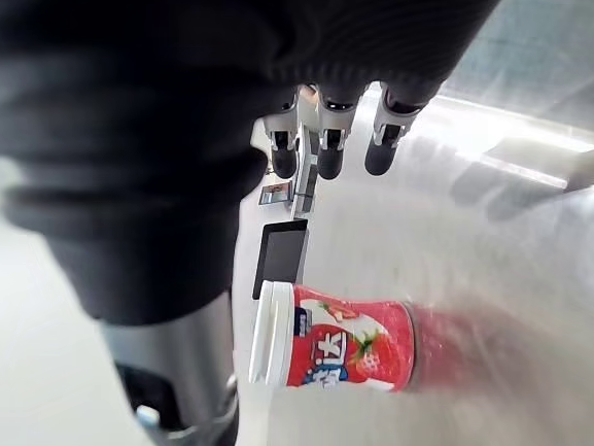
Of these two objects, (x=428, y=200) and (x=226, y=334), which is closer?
(x=226, y=334)

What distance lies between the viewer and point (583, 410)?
13.3 centimetres

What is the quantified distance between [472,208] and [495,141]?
0.144 feet

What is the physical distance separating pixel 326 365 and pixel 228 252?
0.153 meters

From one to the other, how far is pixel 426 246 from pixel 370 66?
0.673 ft

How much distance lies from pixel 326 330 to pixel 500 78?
0.643 feet

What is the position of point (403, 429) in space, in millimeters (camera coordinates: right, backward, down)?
(81, -239, 157)

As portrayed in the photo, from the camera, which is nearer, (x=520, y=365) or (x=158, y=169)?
(x=158, y=169)

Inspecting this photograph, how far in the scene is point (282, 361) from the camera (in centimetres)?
18.5

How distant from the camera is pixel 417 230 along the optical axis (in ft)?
0.877

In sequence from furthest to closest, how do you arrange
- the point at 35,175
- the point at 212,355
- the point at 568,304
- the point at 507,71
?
1. the point at 507,71
2. the point at 568,304
3. the point at 212,355
4. the point at 35,175

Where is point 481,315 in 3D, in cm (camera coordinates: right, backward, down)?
(11.0, -19.0, 5.5)

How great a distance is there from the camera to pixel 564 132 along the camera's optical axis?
0.164m

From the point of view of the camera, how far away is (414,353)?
0.236m

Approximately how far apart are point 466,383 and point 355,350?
0.220 ft

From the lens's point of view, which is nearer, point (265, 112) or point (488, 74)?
point (265, 112)

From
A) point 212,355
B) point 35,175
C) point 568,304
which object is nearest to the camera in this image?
point 35,175

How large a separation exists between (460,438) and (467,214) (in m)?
0.138

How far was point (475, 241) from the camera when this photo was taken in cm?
20.6

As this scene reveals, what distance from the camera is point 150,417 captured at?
0.242ft

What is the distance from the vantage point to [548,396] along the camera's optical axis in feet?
0.482

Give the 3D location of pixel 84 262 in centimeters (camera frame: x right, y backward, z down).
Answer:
(-4.1, -5.8, 0.7)

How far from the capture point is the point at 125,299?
0.204 ft
